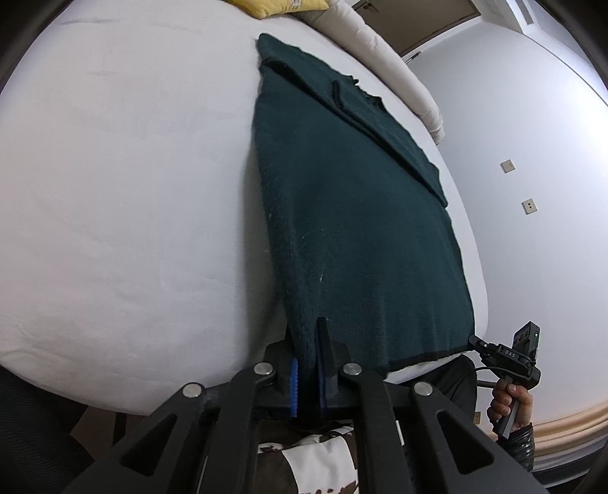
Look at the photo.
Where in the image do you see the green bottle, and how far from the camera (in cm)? No green bottle in view, so I can't say.
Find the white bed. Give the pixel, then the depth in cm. 125,182, 9 centimeters
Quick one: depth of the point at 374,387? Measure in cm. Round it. It's roughly 7 centimeters from the lens.
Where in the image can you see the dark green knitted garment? 353,213
